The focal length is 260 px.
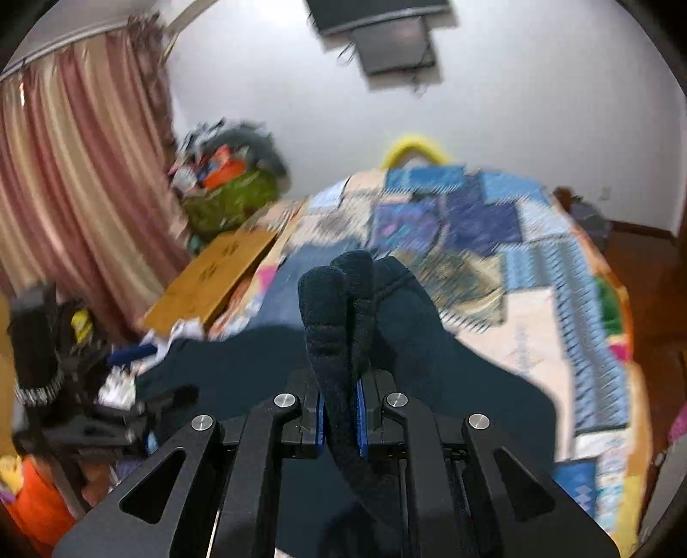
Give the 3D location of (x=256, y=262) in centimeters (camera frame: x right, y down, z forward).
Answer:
(-25.4, -7.7, 83.3)

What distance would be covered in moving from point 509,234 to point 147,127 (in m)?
2.21

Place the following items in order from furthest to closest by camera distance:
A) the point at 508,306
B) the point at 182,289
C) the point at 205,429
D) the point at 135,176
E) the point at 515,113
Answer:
the point at 135,176 → the point at 515,113 → the point at 182,289 → the point at 508,306 → the point at 205,429

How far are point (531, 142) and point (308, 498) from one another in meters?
1.68

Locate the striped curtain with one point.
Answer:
(65, 193)

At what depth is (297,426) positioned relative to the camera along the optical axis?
7.1 centimetres

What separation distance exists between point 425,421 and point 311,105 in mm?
1707

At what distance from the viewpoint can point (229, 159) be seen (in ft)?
4.70

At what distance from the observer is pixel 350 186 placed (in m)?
0.82

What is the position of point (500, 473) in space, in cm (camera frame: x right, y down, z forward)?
(4.4, 5.0, 4.7)

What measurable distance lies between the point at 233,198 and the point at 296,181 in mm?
495

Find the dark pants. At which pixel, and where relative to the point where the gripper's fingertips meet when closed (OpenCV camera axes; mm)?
[335,318], offset (-1, -26, -42)

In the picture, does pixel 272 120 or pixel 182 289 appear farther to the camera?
pixel 272 120

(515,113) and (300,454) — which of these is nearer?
(300,454)

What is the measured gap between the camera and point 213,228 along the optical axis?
1.69 m

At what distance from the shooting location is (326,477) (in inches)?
6.89

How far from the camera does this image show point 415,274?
444 millimetres

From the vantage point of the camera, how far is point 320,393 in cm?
8.5

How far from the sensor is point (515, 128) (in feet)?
3.25
